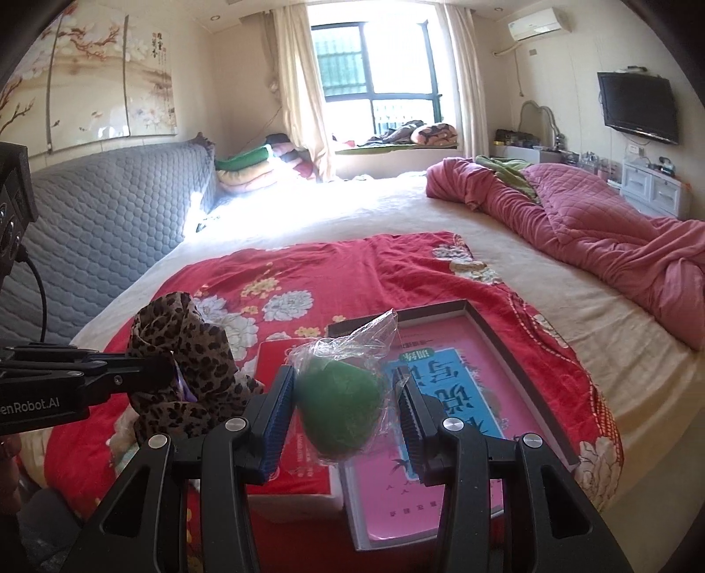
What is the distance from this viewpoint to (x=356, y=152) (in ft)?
8.78

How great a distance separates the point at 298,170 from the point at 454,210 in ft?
5.61

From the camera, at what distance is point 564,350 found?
11.63 inches

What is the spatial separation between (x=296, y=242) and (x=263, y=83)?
8.375 ft

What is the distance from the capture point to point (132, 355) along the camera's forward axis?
4.59 inches

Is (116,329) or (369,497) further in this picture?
(116,329)

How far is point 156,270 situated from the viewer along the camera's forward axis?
2.779 feet

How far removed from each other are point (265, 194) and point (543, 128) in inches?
135.79

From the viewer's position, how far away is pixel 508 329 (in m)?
0.37

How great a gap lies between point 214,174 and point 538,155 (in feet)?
9.10

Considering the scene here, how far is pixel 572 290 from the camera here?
0.43 metres

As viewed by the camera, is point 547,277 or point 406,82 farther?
point 406,82

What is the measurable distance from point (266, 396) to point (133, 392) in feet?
0.30

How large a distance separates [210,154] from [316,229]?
1404 mm

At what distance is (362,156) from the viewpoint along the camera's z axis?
2.69m

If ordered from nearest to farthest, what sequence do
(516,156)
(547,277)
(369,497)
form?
1. (369,497)
2. (547,277)
3. (516,156)

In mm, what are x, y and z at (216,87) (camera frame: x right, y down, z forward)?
(-1406, -2291, 1979)

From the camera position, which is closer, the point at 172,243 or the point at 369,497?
the point at 369,497

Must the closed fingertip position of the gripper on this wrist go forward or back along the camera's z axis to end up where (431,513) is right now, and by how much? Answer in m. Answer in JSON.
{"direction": "forward", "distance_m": 0.055}

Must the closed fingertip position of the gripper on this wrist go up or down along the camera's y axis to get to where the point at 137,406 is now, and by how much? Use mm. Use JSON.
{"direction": "down", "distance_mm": 24}

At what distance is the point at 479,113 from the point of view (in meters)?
2.19

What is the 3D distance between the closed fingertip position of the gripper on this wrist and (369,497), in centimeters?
17.0

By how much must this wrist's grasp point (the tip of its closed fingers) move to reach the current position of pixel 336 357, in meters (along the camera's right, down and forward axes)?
(-0.005, -0.014, -0.019)

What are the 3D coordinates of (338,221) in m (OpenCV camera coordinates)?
(-0.034, -0.297, 0.972)

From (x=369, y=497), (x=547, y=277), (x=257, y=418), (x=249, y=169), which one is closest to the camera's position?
(x=257, y=418)

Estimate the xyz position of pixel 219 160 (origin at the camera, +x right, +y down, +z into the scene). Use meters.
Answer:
(-0.983, -1.086, 1.717)

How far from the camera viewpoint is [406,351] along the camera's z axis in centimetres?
37.1
